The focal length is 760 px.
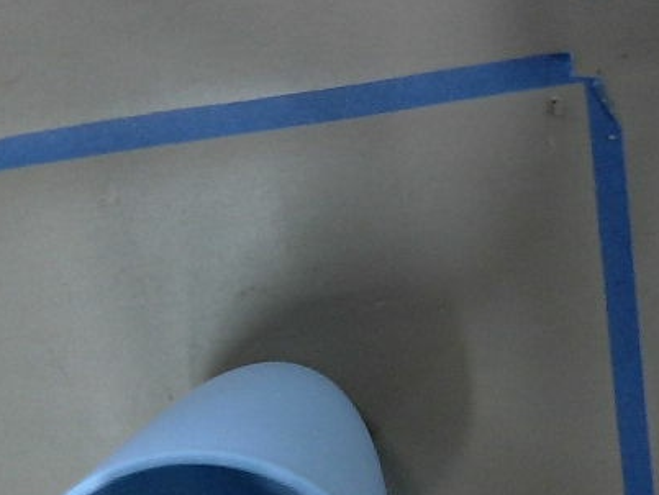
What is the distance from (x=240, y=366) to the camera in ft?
0.818

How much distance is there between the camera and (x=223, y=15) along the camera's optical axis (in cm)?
23.3

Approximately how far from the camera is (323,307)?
0.244 metres

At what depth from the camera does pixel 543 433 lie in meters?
0.243

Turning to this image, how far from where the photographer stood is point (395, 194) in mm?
236

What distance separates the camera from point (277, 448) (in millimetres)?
166

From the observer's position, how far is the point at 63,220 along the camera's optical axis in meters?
0.247

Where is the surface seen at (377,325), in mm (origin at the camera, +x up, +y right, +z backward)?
(-25, 16, -243)

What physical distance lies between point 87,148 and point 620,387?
0.185 metres

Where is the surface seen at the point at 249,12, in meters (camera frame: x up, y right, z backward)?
(0.070, -0.024, -0.232)

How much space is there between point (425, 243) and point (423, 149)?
2.9 centimetres

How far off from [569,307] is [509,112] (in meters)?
0.065

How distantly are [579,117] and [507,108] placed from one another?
22mm

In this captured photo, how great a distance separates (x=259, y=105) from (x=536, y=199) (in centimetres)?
9.0

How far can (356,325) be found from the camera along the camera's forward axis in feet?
0.799

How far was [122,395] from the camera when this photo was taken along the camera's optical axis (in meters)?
0.255

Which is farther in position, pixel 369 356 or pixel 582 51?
pixel 369 356

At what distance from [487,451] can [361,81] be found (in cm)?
12.6

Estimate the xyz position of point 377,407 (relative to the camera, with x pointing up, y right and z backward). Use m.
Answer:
(-0.053, 0.016, -0.247)

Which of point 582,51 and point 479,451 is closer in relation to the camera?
point 582,51
